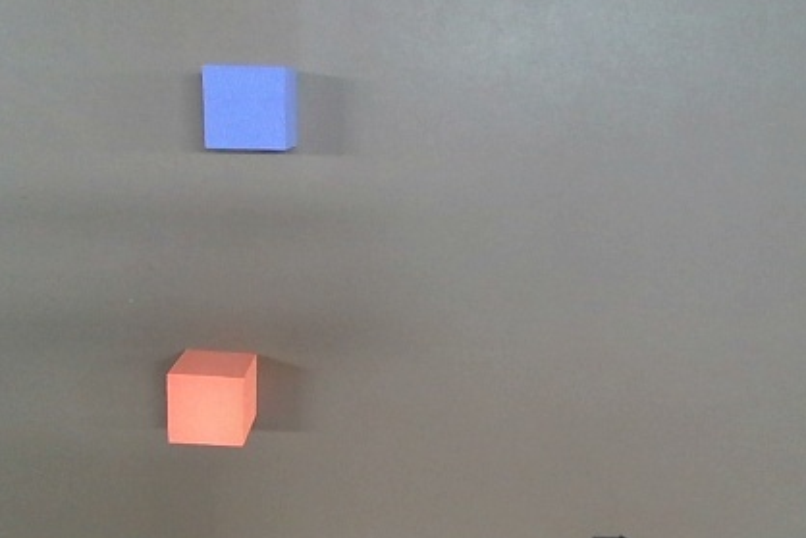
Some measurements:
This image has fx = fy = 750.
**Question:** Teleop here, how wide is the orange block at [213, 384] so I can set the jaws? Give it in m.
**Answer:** 0.069 metres

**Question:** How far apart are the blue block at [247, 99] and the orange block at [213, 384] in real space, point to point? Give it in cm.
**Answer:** 22.8 centimetres

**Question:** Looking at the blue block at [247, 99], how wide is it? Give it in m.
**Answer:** 0.066 metres

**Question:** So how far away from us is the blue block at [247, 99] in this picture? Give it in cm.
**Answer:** 54.5 centimetres

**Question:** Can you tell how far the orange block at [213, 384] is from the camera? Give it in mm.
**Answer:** 603 millimetres

